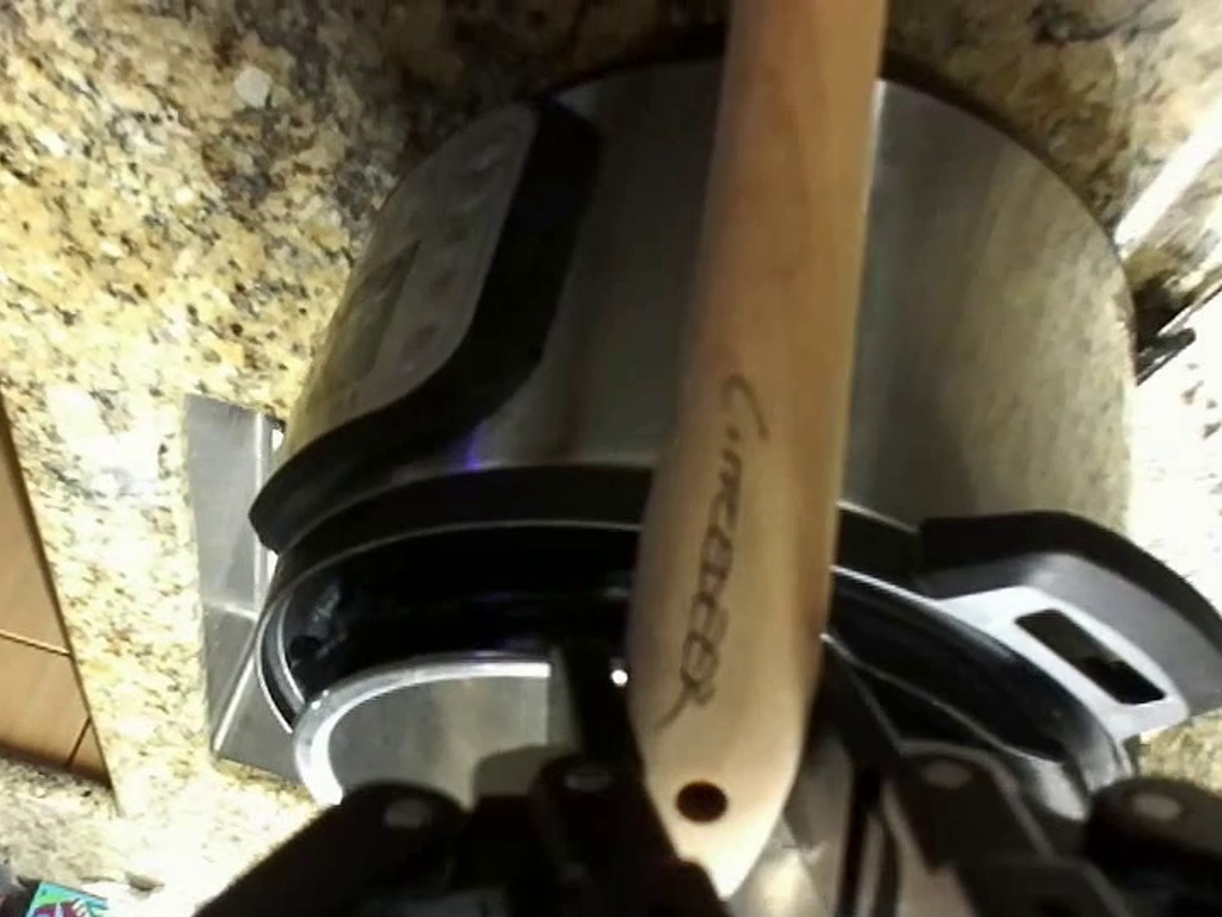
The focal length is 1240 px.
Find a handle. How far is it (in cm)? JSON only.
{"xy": [733, 578], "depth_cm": 15.1}
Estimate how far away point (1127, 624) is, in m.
0.240
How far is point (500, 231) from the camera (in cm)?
29.6
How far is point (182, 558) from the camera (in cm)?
71.9
